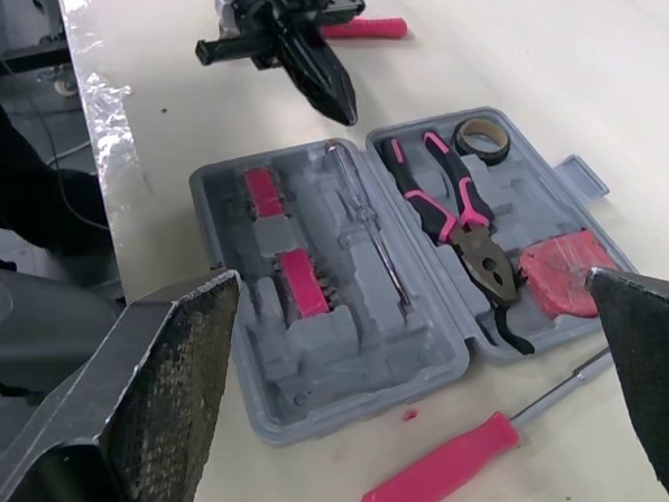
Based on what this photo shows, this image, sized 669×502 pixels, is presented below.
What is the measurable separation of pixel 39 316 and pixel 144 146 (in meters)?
0.160

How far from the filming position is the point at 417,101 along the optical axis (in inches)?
16.97

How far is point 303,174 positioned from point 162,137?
0.122 m

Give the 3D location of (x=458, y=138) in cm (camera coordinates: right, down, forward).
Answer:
(9.2, -8.4, 37.6)

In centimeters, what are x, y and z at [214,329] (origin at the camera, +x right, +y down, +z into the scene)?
(-2.0, 1.3, 8.8)

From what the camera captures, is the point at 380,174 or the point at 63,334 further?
the point at 63,334

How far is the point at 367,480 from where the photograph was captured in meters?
0.249

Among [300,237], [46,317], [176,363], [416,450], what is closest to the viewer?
[176,363]

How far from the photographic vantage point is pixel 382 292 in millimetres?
298

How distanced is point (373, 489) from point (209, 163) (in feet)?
0.835

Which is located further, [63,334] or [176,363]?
[63,334]

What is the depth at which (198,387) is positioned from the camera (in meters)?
0.079

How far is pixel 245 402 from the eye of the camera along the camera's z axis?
26.0 centimetres

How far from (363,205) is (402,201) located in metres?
0.026

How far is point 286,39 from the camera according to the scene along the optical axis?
334 mm

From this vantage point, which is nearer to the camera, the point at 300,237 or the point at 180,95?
the point at 300,237

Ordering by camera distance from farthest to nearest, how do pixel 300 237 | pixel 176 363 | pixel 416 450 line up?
pixel 300 237 → pixel 416 450 → pixel 176 363

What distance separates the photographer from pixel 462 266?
309 mm

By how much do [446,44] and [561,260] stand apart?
0.906 feet

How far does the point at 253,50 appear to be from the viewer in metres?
0.345

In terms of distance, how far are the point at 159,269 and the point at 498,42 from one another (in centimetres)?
38.8

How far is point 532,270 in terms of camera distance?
30.3cm

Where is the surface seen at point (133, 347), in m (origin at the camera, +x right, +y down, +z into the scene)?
(-0.025, 0.012, 0.066)
